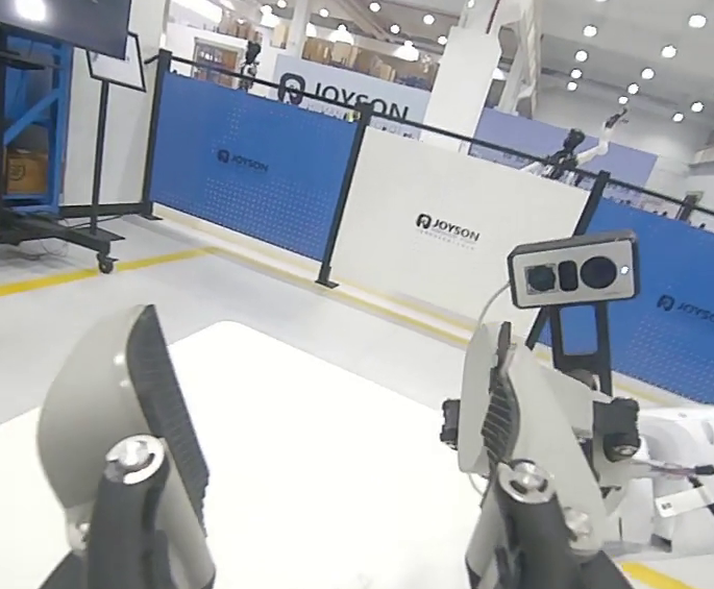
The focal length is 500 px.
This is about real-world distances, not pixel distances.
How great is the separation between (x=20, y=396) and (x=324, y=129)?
2.373 metres

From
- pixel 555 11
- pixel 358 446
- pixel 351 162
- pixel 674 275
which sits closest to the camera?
pixel 358 446

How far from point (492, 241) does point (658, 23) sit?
5625mm

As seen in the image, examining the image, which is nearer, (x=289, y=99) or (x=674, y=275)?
(x=674, y=275)

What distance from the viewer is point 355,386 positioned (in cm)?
71.4

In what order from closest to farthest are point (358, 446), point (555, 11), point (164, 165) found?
1. point (358, 446)
2. point (164, 165)
3. point (555, 11)

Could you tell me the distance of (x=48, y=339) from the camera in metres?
1.795

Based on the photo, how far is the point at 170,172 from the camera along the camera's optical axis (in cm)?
359.9

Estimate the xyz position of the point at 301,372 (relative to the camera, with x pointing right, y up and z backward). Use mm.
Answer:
(-78, -111, -703)

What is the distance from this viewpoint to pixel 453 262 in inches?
125.24

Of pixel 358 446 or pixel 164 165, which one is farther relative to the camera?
pixel 164 165

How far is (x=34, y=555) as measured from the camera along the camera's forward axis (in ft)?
1.045

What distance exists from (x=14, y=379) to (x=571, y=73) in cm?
824.6

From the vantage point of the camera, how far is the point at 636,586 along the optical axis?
144.0 centimetres

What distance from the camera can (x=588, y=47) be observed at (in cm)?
752.8

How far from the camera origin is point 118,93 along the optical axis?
3.219 m

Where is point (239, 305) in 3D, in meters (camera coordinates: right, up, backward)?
(-0.626, -0.061, -2.653)

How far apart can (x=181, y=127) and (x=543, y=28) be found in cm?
629.6

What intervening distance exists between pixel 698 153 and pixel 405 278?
642.2 centimetres

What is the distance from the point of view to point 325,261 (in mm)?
3401

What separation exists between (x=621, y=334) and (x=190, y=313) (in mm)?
2453

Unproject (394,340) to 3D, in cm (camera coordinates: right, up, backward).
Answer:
(21.9, -26.7, -290.0)

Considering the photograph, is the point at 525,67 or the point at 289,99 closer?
the point at 289,99
